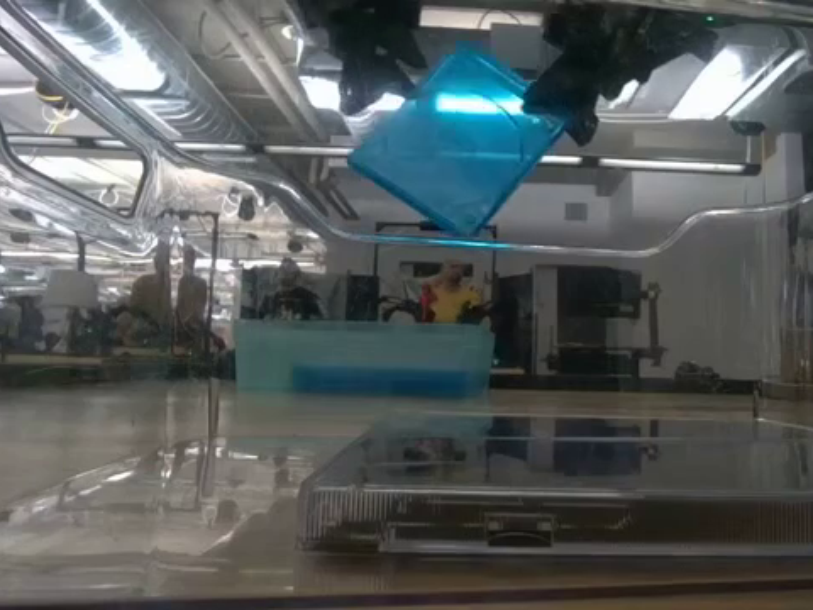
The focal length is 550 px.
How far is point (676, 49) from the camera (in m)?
0.560
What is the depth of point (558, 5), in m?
0.544
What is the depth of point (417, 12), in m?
0.587
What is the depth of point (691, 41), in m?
0.565
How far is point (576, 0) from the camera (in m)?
0.538
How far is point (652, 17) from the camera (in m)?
0.542
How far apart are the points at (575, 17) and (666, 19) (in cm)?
9.0
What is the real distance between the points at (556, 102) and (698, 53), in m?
0.170
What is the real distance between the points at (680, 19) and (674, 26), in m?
0.010
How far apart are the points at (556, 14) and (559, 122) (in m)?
0.112
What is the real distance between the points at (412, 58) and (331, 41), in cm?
10.1
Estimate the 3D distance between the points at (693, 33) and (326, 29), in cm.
36.8
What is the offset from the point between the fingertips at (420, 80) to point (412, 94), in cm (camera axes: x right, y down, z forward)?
-1.0, 0.9, 1.1
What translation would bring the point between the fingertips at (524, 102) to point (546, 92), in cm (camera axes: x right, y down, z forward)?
2.0, -0.6, -1.0
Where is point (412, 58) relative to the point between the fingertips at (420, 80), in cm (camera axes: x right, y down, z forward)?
-0.6, -1.2, -2.0
